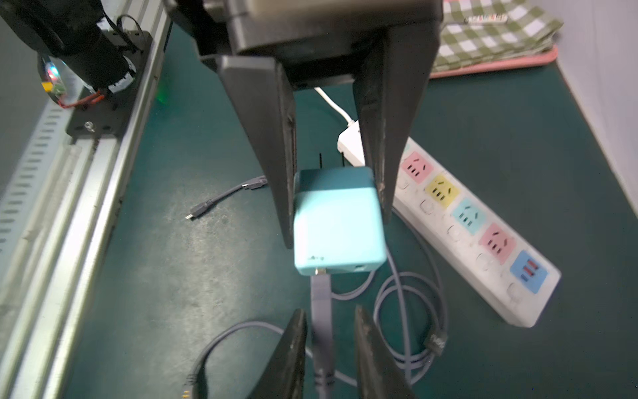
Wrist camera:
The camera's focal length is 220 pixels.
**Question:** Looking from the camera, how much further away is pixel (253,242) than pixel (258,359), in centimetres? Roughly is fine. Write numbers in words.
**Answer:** five centimetres

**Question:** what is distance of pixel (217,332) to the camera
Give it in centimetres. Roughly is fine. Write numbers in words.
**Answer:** twenty-five centimetres

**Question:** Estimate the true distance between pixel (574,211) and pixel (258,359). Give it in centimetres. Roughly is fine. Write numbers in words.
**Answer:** forty-seven centimetres

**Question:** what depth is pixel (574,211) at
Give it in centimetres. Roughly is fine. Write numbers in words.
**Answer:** thirty-three centimetres

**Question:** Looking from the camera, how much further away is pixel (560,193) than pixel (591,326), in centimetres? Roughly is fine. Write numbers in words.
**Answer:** seven centimetres

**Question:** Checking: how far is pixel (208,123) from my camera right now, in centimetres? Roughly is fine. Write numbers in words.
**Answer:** thirty-five centimetres

